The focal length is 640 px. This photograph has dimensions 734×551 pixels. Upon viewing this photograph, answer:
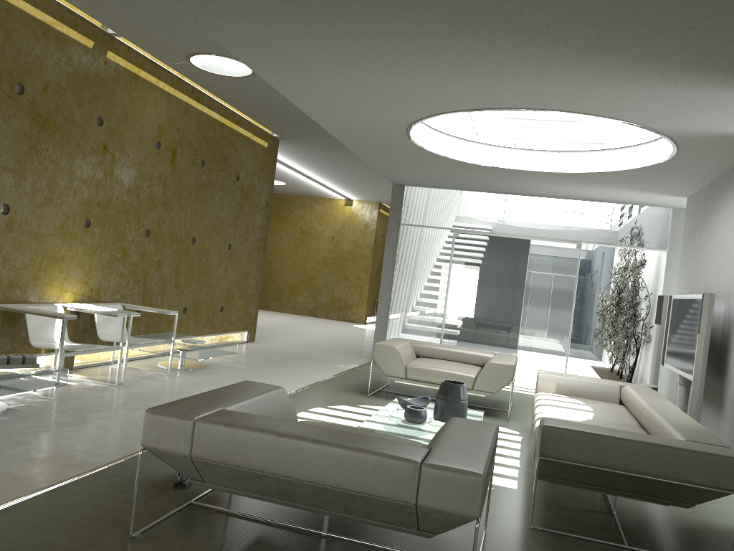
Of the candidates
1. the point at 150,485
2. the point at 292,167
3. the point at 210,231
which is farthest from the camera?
the point at 292,167

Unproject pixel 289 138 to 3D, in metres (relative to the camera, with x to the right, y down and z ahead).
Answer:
(-1.24, -2.18, 10.15)

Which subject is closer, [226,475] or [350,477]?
[350,477]

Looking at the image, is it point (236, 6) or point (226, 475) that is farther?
point (236, 6)

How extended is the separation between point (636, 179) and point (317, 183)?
8.89 metres

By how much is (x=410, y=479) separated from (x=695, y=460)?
1751 mm

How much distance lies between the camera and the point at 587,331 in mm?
14594

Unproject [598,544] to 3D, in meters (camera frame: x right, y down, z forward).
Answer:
(1.23, 1.43, 3.37)

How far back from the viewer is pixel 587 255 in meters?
14.7

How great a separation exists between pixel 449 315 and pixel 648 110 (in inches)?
199

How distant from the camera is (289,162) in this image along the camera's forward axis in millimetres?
12425

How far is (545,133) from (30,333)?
5250 millimetres

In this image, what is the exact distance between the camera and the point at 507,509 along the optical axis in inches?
147

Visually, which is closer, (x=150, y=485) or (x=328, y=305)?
(x=150, y=485)

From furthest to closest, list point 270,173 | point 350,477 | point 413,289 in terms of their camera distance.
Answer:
1. point 270,173
2. point 413,289
3. point 350,477

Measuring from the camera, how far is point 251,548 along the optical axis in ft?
9.26

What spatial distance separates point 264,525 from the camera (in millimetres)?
3087

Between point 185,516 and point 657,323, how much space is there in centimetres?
600

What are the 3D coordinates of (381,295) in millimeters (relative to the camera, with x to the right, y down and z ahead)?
(221, 297, 9563)

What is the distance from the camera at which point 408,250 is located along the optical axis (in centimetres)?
949

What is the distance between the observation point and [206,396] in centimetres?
313

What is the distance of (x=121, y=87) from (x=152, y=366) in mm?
2960

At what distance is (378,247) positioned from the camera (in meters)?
17.5
